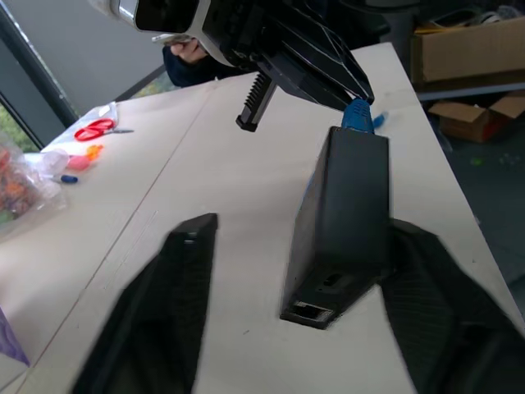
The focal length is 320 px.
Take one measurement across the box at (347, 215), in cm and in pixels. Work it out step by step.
Real size ≈ 6.2 cm
Edges: (328, 326), (363, 132)
Size in the image = √((363 - 328)² + (326 - 132)²) = 197 px
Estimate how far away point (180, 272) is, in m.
0.072
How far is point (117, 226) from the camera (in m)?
0.395
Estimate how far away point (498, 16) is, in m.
1.210
